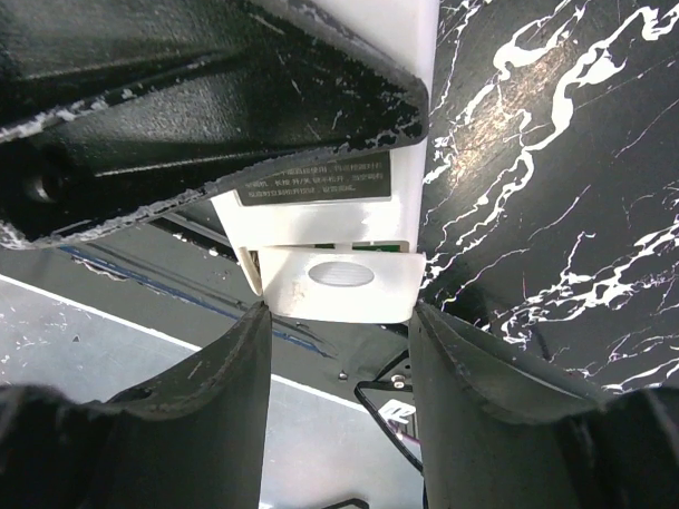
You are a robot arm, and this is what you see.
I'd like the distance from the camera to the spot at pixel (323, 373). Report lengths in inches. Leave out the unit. 17.0
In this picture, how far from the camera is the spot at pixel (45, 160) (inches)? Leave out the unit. 3.3
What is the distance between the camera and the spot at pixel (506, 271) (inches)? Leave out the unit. 13.1
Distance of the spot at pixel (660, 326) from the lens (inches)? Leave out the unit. 14.4
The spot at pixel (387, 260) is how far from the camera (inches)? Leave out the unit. 5.2
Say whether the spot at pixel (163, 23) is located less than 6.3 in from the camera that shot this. yes
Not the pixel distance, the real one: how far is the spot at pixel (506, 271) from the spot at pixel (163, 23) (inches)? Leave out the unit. 12.3
